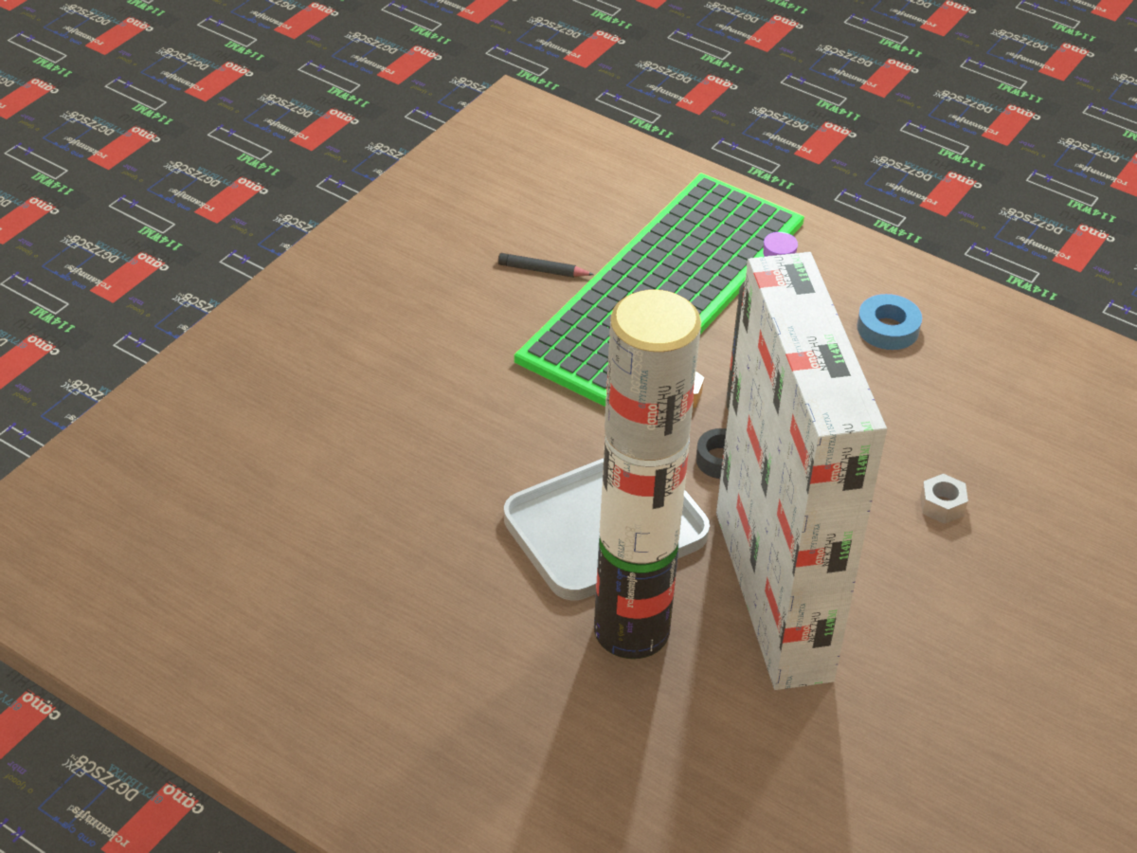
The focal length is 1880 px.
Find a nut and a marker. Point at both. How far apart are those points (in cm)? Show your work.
Nut: at (941, 506), depth: about 171.8 cm
Marker: at (541, 265), depth: about 195.4 cm
Difference in the image plane: about 43.9 cm
Depth difference = 195.4 - 171.8 = 23.6 cm
Distance = sqrt(difference in the image plane^2 + depth difference^2) = sqrt(43.9^2 + 23.6^2) = 49.8 cm
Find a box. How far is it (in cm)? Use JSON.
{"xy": [797, 468], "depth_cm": 143.9}
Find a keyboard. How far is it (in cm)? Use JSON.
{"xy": [663, 258], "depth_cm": 196.2}
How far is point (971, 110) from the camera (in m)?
3.451
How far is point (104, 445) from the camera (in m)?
1.771
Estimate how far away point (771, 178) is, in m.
3.293
